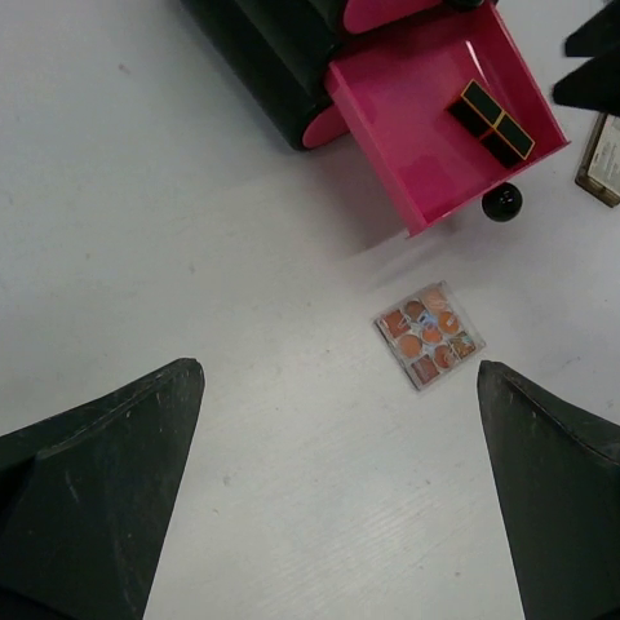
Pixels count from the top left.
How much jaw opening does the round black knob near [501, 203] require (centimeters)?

2.9 centimeters

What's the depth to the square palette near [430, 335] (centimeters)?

40.5 centimeters

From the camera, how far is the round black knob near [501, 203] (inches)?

15.0 inches

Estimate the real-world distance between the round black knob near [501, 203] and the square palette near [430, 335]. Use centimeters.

11.4 centimeters

